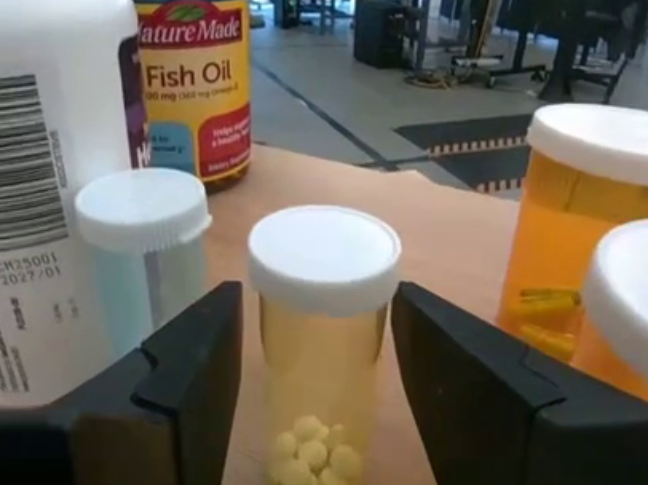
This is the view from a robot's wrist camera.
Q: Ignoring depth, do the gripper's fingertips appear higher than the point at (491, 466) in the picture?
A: Yes.
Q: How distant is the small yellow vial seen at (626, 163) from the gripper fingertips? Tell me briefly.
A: Estimated at 7 centimetres.
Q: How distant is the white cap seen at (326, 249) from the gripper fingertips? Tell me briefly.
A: Estimated at 2 centimetres.
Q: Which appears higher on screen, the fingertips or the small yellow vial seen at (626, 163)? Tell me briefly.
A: The small yellow vial seen at (626, 163) is higher in the shot.
